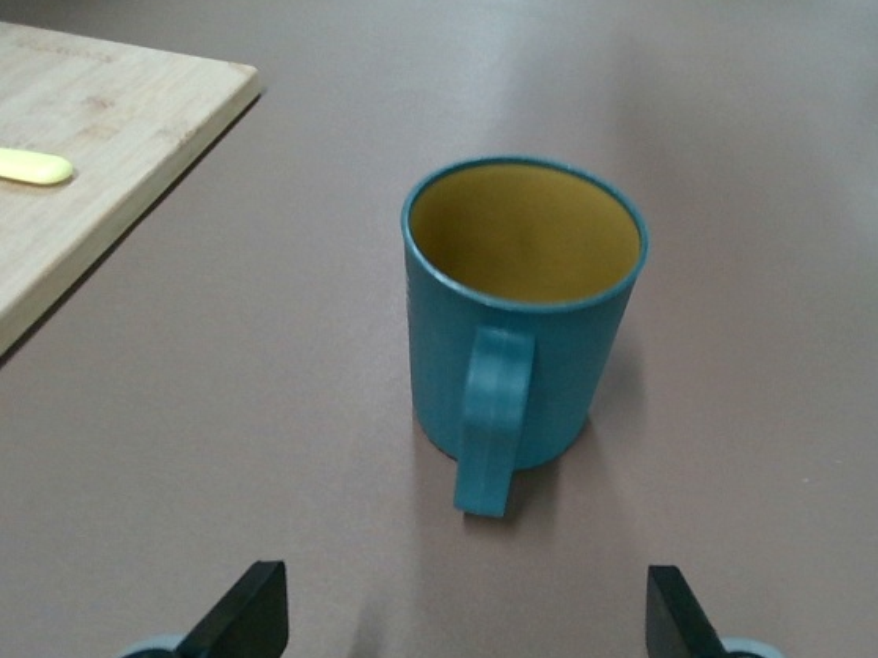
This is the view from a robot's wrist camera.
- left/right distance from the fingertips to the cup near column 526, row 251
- Close to 1.7 cm to the right.
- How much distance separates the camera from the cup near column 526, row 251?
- 24.3 cm, roughly.
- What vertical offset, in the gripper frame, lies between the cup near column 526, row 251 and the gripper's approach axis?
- Jog 9.2 cm up.
